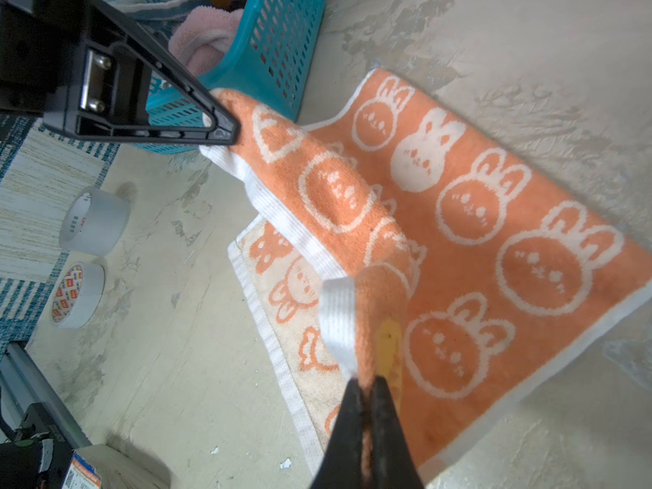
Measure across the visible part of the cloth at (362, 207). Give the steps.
Actual size ~ 24.5 cm
Endpoints: (236, 92), (548, 377)
Size in the image = sqrt((548 - 236)**2 + (377 - 92)**2) = 423 px
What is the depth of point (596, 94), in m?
0.188
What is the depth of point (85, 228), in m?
0.404
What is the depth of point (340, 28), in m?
0.336
